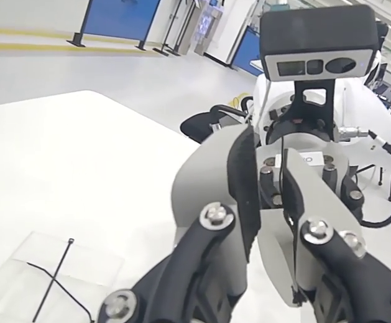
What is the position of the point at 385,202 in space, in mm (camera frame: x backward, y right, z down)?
(-2815, 1997, 453)

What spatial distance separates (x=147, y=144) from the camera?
68.0 centimetres

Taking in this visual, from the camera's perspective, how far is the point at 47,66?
8.416 ft

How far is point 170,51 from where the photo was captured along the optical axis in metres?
5.15

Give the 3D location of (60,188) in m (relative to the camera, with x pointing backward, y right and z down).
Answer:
(-0.462, -0.184, 0.036)

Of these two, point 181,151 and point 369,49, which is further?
point 181,151

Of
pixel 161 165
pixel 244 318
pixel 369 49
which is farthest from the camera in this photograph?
pixel 161 165

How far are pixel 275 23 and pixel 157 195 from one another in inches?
15.93

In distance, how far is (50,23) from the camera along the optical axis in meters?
2.89

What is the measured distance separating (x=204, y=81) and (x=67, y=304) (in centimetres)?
424.3

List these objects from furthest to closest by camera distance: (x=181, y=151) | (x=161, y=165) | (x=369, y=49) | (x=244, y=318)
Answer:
(x=181, y=151)
(x=161, y=165)
(x=244, y=318)
(x=369, y=49)

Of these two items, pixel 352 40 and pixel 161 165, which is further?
pixel 161 165

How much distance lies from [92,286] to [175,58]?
5.02m

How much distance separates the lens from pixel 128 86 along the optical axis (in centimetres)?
287.0

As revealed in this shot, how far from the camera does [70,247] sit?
37.9cm

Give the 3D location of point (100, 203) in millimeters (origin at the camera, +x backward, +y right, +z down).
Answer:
(-465, -132, 59)

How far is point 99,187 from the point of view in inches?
19.53

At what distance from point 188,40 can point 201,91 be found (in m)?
2.08

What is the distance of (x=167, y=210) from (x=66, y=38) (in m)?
3.17

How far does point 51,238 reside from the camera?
381 millimetres

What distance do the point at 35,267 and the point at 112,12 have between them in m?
3.71

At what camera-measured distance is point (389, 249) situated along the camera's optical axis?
199.1cm
